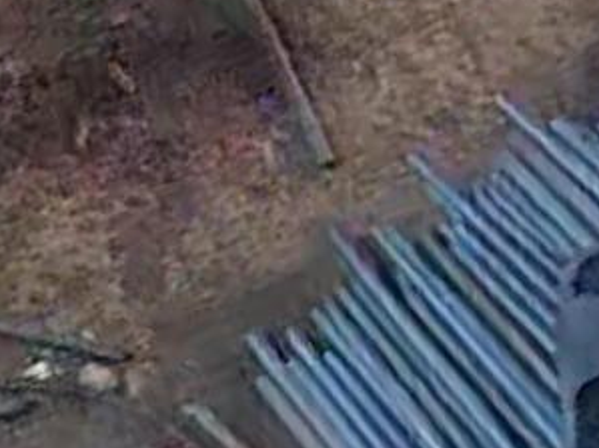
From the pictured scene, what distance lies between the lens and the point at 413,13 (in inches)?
53.90

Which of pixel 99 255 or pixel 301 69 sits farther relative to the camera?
pixel 301 69

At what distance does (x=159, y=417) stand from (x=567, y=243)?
0.371 m

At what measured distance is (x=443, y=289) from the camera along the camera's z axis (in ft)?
3.585

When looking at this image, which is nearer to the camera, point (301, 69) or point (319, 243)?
point (319, 243)

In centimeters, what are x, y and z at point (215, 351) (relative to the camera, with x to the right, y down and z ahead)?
(-7.5, 11.2, 110.8)

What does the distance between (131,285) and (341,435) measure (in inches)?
9.74

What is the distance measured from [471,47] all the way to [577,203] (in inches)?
12.35

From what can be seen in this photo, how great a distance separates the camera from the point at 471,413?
104.2 cm

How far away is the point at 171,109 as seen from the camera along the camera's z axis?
1.304 metres

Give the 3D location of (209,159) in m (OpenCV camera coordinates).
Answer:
(-0.091, -0.066, 1.256)

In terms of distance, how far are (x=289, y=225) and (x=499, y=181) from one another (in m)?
0.200

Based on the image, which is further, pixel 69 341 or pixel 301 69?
pixel 301 69

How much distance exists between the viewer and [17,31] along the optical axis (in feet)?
4.465

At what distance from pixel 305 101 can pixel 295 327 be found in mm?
281

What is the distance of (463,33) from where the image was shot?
52.99 inches

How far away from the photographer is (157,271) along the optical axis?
1.168 m

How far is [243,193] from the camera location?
48.04 inches

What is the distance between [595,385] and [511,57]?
0.454 metres

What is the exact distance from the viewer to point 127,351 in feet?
3.637

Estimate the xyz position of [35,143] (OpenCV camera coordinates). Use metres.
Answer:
(-0.268, -0.082, 1.253)
